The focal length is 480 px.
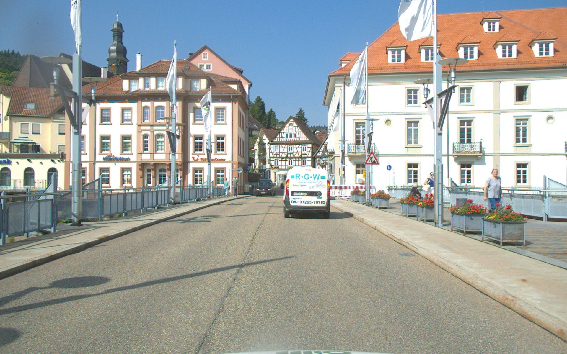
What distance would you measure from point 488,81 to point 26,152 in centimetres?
5865

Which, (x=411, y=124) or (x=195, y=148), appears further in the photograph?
(x=195, y=148)

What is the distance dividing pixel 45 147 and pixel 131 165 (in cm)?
2062

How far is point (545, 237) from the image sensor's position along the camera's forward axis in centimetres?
1124

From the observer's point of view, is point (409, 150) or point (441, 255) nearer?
point (441, 255)

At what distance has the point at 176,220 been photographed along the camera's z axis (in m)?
17.2

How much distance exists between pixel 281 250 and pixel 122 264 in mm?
3251

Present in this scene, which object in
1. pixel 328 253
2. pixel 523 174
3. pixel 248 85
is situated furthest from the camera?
pixel 248 85

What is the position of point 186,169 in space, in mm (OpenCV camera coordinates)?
(-11276, -503, 53024)

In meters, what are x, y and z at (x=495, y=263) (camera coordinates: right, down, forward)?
(3.54, 1.45, 8.14)

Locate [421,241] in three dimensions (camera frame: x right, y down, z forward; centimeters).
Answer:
(304, 146, 1086)

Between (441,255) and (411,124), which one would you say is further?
(411,124)

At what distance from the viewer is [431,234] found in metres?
12.0

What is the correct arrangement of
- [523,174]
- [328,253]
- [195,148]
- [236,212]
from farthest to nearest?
[195,148], [523,174], [236,212], [328,253]

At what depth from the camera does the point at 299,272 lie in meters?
7.70

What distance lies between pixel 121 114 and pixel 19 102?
23396mm

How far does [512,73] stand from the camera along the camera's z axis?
40.6 meters

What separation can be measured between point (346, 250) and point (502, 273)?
11.6 ft

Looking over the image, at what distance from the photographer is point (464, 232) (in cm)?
1226

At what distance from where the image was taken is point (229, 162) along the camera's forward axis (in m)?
52.7

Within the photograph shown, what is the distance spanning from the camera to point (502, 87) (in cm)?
4087

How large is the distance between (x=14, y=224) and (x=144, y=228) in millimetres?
4133

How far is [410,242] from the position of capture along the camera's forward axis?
10721 millimetres
